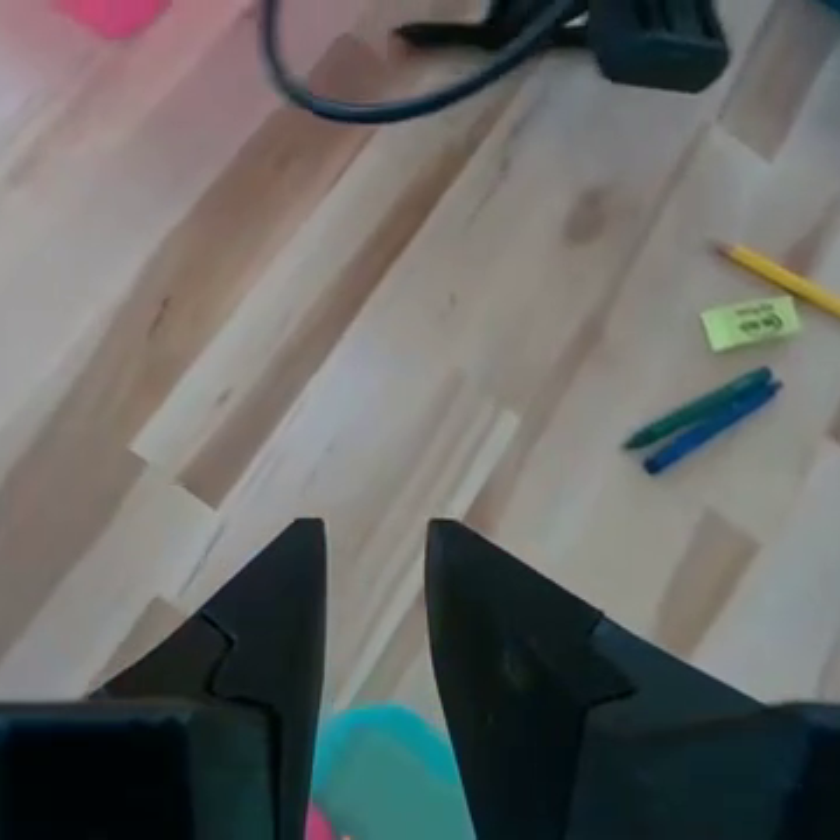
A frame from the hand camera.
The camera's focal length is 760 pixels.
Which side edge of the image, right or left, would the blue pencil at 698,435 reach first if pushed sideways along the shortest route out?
right
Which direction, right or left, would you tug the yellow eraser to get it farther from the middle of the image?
right
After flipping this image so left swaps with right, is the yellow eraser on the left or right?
left
